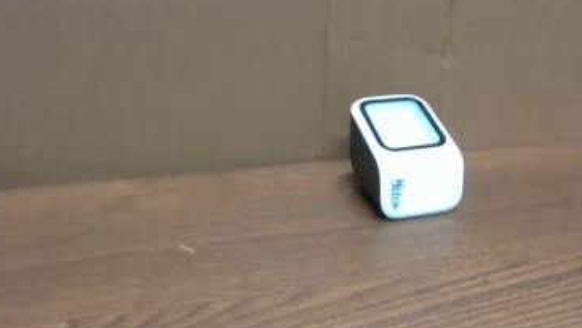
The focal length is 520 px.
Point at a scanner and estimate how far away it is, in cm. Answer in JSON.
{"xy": [405, 156], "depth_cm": 49.7}
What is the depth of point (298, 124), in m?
0.62
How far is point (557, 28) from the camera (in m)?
0.62
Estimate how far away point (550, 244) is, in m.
0.48
